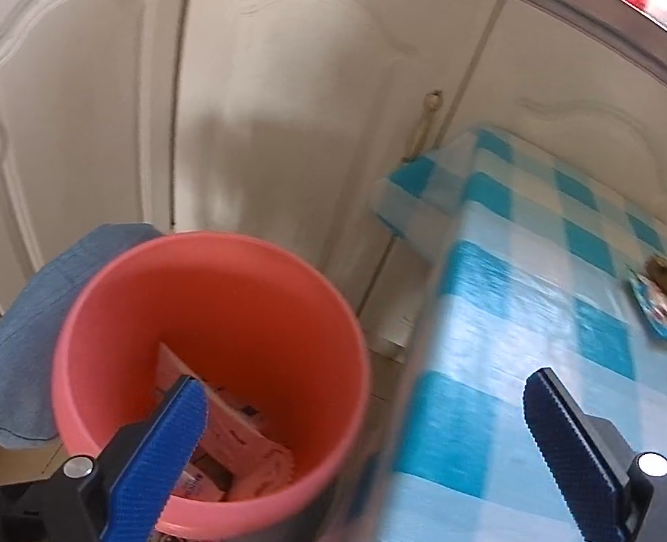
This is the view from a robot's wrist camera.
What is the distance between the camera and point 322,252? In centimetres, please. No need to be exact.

72

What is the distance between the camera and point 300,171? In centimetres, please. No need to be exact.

63

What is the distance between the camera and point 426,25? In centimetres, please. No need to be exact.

43

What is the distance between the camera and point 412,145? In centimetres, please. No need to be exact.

53

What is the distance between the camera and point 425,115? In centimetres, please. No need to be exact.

50

